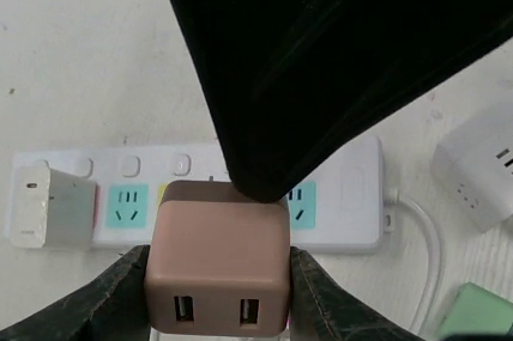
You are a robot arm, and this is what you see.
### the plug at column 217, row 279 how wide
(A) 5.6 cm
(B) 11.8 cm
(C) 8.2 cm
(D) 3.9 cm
D

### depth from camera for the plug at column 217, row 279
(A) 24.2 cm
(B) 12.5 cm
B

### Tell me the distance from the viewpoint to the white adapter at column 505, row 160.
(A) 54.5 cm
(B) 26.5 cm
B

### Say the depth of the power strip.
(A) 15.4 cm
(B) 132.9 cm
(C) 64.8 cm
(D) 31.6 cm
D

